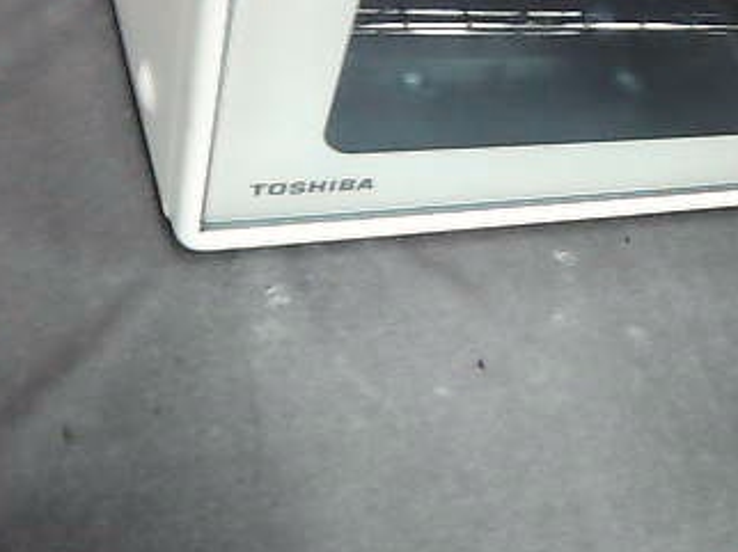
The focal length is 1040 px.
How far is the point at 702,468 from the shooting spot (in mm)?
381

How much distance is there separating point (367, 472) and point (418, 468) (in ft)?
0.059

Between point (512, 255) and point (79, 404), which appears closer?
point (79, 404)

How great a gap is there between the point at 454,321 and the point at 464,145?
7.6 cm

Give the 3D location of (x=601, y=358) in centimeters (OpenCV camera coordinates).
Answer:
(9.1, 3.2, 40.1)

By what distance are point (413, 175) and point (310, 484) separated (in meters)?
0.109

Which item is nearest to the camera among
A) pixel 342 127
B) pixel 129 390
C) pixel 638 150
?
pixel 342 127

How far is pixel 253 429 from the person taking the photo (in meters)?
0.354

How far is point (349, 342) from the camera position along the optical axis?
0.381 metres

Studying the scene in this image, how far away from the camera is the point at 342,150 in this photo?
0.335 m

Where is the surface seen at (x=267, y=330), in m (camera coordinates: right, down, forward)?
(-0.036, 0.020, 0.377)

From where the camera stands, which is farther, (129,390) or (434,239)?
(434,239)

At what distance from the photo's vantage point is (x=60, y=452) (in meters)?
0.336

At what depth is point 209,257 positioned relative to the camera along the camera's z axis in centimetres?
38.9

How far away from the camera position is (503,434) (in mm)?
372

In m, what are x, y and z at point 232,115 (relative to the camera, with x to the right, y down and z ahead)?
(-0.038, -0.045, 0.307)

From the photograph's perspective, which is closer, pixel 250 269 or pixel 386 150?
pixel 386 150

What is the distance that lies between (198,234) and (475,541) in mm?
137

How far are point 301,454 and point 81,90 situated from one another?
0.553 ft

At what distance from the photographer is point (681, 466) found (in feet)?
1.246

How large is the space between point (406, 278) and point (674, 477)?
0.127m

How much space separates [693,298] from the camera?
429 mm

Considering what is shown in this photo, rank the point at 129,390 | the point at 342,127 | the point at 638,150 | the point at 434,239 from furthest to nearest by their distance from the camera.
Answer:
the point at 434,239 > the point at 638,150 > the point at 129,390 > the point at 342,127
